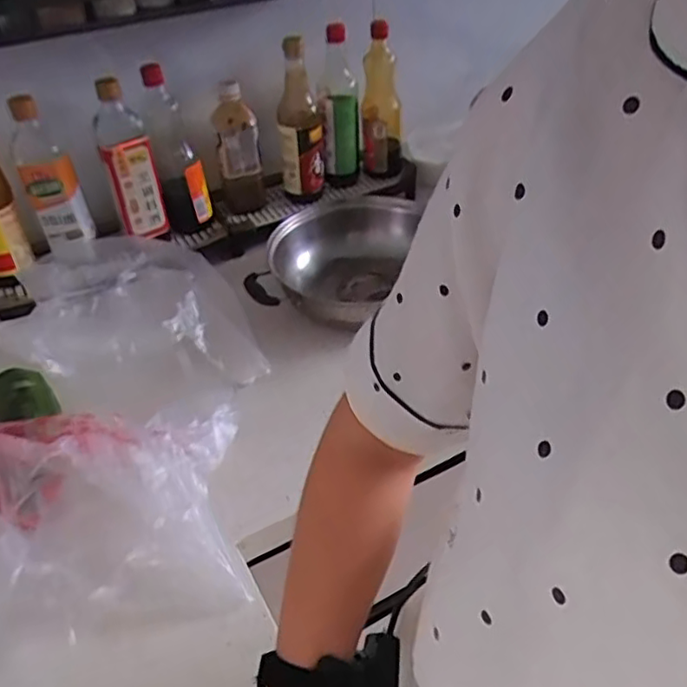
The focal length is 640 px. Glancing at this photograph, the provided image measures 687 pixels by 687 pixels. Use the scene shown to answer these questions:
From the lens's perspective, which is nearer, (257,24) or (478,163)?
(478,163)

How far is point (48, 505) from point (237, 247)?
47.6 cm

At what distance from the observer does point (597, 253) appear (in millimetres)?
211

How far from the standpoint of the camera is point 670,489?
7.25 inches

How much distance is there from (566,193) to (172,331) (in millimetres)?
562

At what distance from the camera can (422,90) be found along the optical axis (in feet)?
3.615

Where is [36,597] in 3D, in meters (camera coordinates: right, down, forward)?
(-0.262, 0.217, 0.544)

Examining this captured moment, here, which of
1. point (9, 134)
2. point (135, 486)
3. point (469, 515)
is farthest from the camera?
point (9, 134)

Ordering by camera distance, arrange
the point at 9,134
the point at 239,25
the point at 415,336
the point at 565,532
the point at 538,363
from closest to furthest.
the point at 565,532
the point at 538,363
the point at 415,336
the point at 9,134
the point at 239,25

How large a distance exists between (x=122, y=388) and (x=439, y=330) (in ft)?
1.499

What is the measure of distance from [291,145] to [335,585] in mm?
685

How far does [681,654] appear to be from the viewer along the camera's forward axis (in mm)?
176

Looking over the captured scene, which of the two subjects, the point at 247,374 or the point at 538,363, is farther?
the point at 247,374

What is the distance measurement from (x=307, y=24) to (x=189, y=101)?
0.620 ft

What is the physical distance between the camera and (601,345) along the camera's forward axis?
0.679 feet

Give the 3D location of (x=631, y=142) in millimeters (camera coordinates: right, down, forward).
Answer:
(94, -66, 208)

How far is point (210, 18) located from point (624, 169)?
0.705m

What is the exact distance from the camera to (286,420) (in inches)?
29.25

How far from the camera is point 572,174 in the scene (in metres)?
0.218

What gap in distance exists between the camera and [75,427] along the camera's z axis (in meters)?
0.609

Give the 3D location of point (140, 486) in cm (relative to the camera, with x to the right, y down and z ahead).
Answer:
(-19.1, 13.5, 60.0)

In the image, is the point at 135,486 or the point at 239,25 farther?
the point at 239,25

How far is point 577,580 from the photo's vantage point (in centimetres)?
20.1
